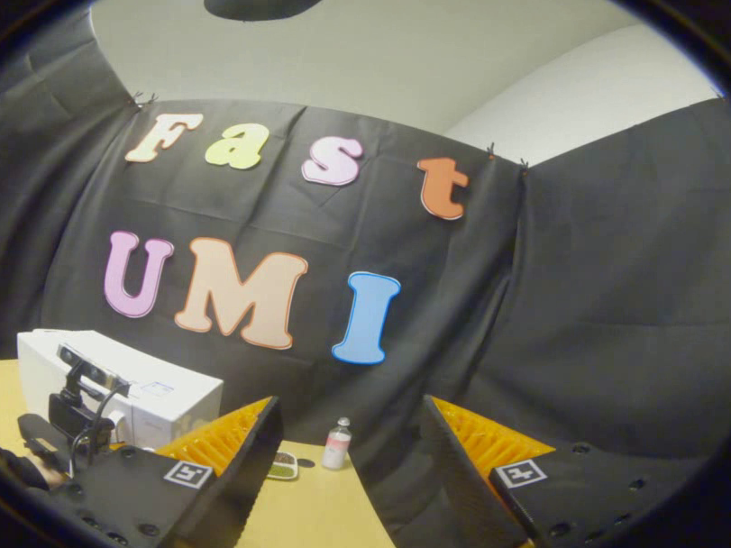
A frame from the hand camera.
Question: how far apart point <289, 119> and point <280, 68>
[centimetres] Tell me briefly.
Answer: I'd say 141.1 cm.

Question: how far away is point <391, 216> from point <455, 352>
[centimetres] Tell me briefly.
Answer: It's about 56.2 cm.

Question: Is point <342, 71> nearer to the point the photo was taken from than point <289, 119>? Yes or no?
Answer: No

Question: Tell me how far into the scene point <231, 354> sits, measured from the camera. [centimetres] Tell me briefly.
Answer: Its depth is about 78.3 cm.

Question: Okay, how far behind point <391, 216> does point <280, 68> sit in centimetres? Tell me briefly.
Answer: by 74.8 cm

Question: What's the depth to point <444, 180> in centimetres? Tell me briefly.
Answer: The depth is 97.2 cm.

